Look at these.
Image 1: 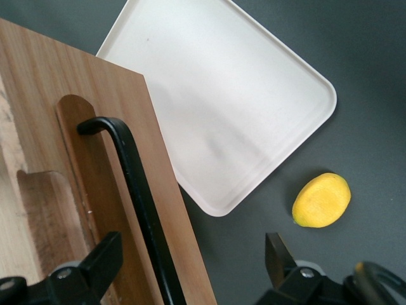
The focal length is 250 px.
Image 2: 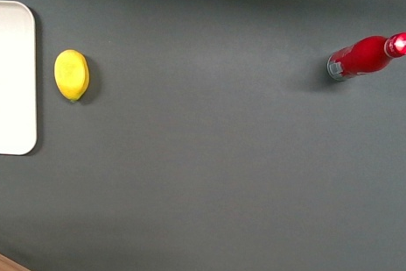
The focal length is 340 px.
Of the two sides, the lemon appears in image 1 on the right.
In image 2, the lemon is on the left.
